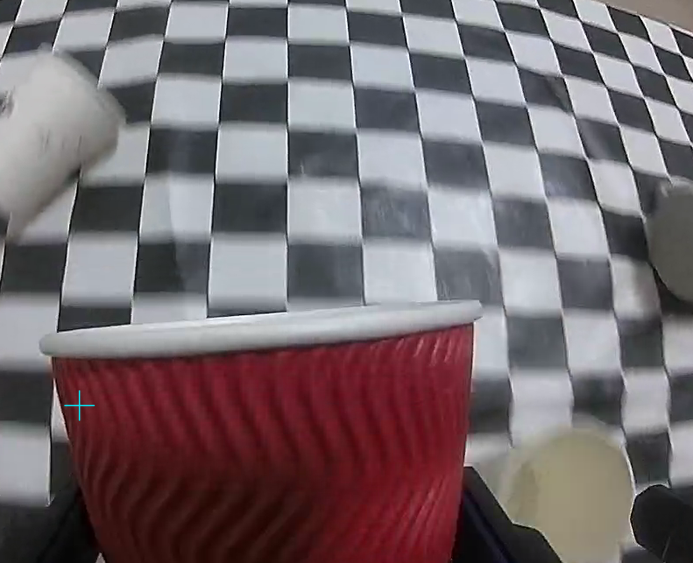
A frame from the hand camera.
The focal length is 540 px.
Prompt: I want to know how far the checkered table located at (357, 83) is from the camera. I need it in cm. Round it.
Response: 39 centimetres.

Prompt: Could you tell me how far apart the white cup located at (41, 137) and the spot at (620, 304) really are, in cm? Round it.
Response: 43 centimetres.

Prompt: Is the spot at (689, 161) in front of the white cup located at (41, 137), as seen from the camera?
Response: No.

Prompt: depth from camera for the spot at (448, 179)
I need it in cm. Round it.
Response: 38 centimetres.

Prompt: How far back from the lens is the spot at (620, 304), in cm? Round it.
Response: 37 centimetres.

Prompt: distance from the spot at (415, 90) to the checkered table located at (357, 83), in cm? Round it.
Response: 5 centimetres.

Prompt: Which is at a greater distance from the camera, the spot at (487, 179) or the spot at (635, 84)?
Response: The spot at (635, 84).

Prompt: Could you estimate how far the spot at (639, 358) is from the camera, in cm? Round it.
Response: 36 centimetres.

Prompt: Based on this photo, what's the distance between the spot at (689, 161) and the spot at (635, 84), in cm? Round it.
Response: 9 centimetres.

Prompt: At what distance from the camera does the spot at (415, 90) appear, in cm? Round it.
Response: 40 centimetres.

